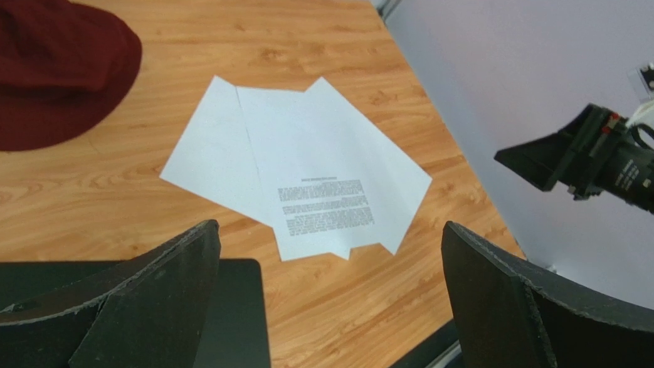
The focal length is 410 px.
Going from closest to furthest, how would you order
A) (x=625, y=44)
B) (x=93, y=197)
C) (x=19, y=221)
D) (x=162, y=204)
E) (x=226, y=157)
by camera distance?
(x=19, y=221)
(x=93, y=197)
(x=162, y=204)
(x=226, y=157)
(x=625, y=44)

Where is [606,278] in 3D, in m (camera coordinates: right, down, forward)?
(0.528, 0.179, 0.759)

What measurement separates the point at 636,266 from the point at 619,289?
0.06 meters

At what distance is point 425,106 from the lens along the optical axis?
90.4cm

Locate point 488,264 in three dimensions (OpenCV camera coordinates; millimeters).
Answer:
(42, 21, 105)

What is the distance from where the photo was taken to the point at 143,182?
52.2 cm

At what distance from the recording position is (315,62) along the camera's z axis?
790 mm

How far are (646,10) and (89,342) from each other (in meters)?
0.84

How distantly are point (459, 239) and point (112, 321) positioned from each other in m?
0.10

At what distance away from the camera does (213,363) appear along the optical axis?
469mm

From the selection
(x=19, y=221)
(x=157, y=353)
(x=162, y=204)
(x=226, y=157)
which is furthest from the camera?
(x=226, y=157)

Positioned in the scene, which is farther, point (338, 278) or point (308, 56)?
point (308, 56)

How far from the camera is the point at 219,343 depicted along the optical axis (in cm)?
48.3

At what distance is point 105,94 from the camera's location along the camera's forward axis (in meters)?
0.54

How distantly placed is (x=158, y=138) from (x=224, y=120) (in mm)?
105

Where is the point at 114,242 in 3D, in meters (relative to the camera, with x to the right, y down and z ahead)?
(-0.248, 0.069, 0.475)

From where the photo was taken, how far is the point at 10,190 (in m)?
0.45

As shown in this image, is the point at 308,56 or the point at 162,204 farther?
the point at 308,56

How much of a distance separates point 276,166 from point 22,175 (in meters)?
0.32

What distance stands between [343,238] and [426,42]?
1.786 ft

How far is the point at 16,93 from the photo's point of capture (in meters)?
0.47

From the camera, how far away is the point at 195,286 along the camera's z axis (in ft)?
0.41

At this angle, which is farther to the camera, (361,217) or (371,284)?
(361,217)
